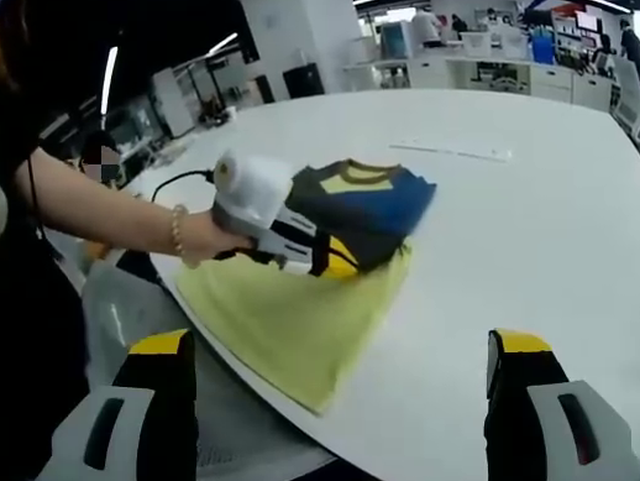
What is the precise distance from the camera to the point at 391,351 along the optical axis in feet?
0.835

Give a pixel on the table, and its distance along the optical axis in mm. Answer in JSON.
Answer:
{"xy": [555, 231], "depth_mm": 267}

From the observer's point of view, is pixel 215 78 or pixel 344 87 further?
pixel 215 78

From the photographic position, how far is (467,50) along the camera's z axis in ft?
5.013

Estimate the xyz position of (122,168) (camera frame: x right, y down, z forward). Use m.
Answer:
(-4.188, -1.383, 4.212)

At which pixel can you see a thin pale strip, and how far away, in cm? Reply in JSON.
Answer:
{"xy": [450, 151], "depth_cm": 50.7}

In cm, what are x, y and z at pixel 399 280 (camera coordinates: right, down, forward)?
(9.9, 5.1, 31.7)

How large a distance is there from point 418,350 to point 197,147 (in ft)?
4.883

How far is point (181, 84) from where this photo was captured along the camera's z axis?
4.802 metres

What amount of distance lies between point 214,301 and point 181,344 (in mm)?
325

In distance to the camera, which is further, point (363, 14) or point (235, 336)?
point (363, 14)

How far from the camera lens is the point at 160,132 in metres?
4.952

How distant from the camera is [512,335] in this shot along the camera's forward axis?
0.265ft

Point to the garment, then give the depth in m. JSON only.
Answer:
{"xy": [370, 200], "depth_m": 0.452}

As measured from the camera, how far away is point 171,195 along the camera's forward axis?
845 millimetres

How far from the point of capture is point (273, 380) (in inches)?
10.56

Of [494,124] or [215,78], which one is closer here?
[494,124]

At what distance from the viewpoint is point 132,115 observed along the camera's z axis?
428.2 cm

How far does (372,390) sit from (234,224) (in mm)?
215

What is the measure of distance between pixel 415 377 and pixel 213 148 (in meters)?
1.237
